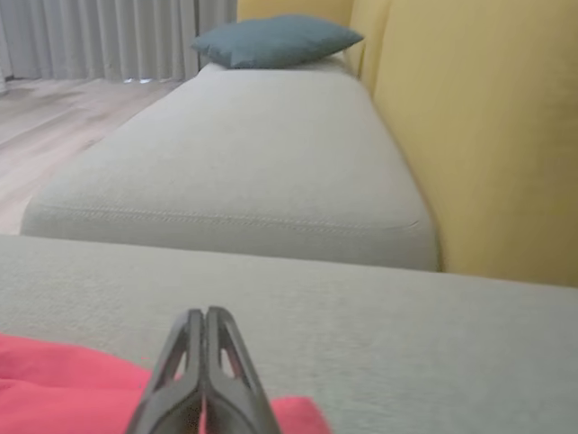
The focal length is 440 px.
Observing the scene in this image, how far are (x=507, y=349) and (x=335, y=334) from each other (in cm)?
10.2

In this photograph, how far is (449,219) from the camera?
0.601m

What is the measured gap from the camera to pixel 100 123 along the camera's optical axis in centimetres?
232.2

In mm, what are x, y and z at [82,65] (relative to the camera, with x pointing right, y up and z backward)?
(-1700, 1266, -3622)

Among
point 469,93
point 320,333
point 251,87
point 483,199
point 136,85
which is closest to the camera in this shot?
point 320,333

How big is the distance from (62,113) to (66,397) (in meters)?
2.776

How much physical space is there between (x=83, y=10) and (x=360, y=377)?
13.108 feet

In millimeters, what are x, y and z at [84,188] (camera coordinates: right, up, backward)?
(-276, 42, -575)

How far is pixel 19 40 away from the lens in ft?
11.637

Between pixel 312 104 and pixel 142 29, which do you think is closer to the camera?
pixel 312 104

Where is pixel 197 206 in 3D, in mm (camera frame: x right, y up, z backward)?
(-114, 14, -554)

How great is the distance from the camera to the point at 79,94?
3.076 metres

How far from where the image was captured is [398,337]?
0.285 m

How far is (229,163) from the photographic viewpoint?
0.634 meters

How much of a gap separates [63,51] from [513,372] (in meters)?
4.128

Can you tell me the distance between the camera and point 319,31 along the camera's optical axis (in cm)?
165.9

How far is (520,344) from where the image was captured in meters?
0.295

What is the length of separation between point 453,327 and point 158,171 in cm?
44.0

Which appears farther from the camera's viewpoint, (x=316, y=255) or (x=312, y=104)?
(x=312, y=104)

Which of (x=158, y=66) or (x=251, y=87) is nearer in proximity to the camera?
(x=251, y=87)

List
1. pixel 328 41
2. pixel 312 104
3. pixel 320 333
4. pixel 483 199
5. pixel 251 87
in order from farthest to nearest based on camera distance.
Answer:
pixel 328 41 > pixel 251 87 > pixel 312 104 > pixel 483 199 > pixel 320 333

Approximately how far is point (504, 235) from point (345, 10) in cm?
236.2

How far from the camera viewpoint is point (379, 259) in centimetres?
55.0
